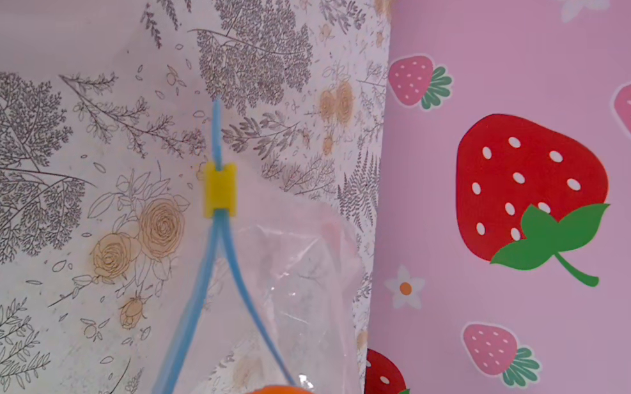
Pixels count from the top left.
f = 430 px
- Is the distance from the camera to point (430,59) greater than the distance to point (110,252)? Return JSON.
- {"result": true}
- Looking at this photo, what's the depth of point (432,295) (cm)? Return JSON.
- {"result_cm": 63.9}
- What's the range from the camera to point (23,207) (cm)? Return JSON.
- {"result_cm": 20.3}
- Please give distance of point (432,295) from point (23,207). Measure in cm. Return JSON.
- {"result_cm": 55.3}
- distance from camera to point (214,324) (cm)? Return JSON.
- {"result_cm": 33.3}
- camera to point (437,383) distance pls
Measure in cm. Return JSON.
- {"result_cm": 63.6}
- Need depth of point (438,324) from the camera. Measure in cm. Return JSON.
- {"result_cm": 63.5}
